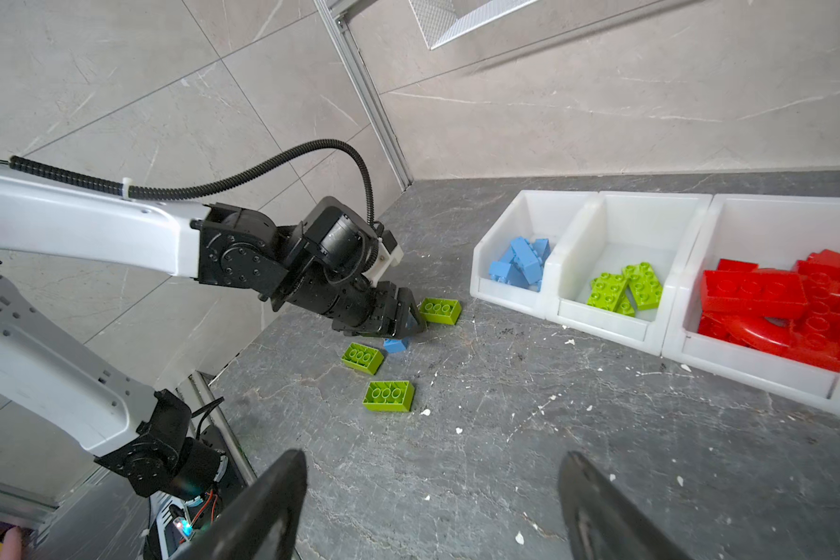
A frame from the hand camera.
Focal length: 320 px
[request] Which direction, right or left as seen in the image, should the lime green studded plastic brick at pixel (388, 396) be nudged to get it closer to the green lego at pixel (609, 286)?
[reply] right
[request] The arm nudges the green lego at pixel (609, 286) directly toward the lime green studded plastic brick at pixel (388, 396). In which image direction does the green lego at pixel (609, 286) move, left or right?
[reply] left
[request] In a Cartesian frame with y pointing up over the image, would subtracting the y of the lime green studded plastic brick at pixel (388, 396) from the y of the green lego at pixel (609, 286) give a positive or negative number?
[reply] positive
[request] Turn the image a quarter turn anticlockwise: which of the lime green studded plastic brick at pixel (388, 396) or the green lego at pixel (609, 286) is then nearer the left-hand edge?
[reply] the green lego
